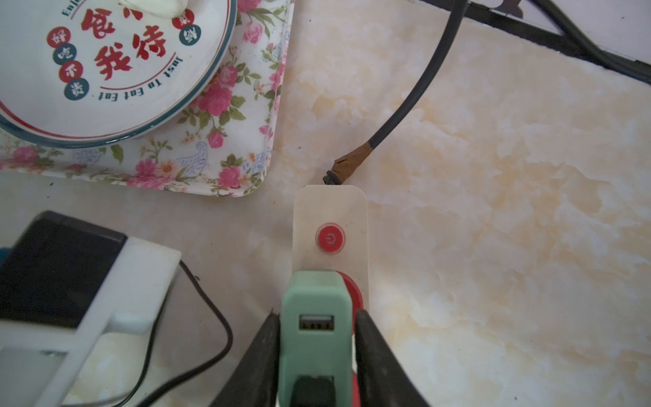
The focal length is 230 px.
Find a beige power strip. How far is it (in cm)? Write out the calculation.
Pixel: (329, 207)
Edges: (292, 248), (368, 246)
Span in pixels = √((368 − 292)² + (248 − 246)²) = 76 px
Physical span ≈ 4.7 cm
Depth = focal length × physical span / span in pixels = 230 × 4.7 / 76 = 14.2 cm
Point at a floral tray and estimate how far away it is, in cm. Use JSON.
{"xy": [225, 165], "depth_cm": 17.5}
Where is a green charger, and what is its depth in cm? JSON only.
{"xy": [315, 345], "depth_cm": 8.1}
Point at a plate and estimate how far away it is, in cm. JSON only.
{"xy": [197, 70], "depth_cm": 17.2}
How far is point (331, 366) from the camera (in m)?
0.080
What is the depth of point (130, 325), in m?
0.082
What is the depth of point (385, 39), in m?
0.197
